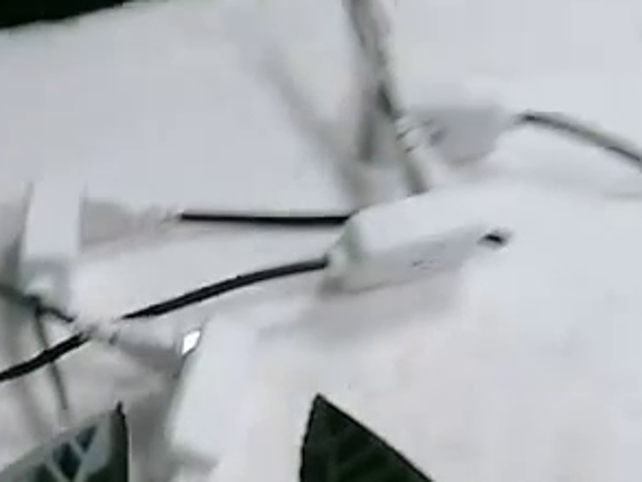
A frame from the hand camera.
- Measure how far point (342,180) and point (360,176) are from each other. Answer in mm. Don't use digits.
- seven millimetres
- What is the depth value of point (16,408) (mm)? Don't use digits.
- two hundred ninety-four millimetres
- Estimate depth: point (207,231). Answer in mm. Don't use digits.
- three hundred thirty-eight millimetres
